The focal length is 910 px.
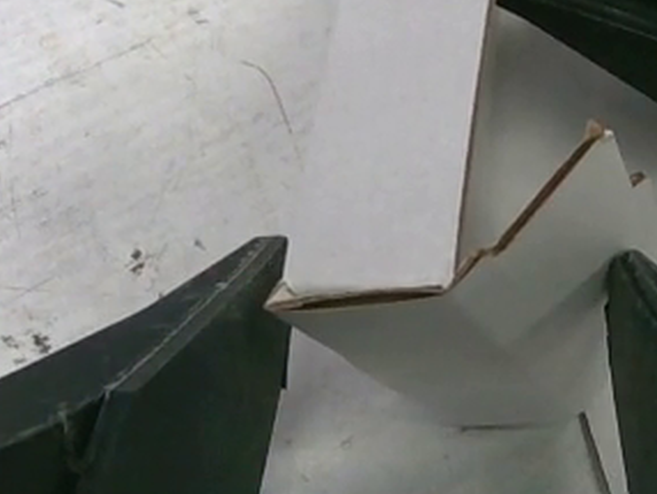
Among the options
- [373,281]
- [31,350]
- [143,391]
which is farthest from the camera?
[31,350]

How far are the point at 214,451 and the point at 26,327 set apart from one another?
77 mm

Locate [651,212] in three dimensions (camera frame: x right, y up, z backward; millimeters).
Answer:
(51, 5, -139)

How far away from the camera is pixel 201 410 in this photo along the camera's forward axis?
11.1 cm

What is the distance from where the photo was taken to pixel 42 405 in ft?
0.289

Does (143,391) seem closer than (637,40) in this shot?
Yes

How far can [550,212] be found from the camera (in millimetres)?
121

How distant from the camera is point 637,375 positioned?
0.384ft

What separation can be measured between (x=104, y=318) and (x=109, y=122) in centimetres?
4.1

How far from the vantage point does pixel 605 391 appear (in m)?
0.190

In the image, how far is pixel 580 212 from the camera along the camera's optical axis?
0.126m

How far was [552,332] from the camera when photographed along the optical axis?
5.69 inches

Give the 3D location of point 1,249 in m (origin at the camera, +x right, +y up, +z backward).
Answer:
(-0.062, 0.000, -0.185)

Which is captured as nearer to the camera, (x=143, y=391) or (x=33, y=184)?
(x=143, y=391)

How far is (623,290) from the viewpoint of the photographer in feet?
0.417

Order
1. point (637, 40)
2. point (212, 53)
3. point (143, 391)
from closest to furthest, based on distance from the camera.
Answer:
1. point (143, 391)
2. point (637, 40)
3. point (212, 53)

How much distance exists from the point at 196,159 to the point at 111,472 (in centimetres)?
11.6

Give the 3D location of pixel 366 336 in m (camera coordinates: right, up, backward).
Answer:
(0.006, -0.013, -0.136)

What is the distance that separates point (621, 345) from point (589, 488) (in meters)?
0.065

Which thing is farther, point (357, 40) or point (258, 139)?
point (258, 139)

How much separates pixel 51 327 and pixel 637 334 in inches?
4.42

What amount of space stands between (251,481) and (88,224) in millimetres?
76

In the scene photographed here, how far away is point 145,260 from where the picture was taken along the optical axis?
18.7 cm
